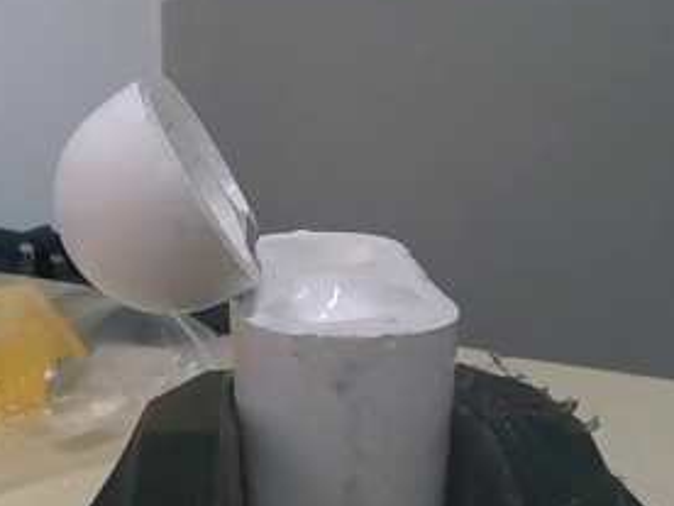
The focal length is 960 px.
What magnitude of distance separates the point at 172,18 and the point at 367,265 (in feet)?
3.04

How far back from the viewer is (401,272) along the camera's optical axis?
0.298 ft

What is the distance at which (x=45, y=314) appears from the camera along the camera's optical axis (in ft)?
1.71

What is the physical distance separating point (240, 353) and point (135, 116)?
2.3cm

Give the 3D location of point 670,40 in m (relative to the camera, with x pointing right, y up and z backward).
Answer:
(0.287, 0.182, -0.855)

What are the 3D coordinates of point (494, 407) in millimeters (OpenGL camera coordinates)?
(14, -13, -82)

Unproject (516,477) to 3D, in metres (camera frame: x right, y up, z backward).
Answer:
(0.014, -0.017, -0.072)

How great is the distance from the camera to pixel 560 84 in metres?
0.88

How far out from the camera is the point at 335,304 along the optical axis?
0.274 feet

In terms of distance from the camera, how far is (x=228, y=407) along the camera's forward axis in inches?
3.34

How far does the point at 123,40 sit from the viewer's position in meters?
0.88

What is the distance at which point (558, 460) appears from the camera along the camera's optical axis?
7.4cm

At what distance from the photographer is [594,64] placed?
2.849 feet

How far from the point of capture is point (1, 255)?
2.266ft
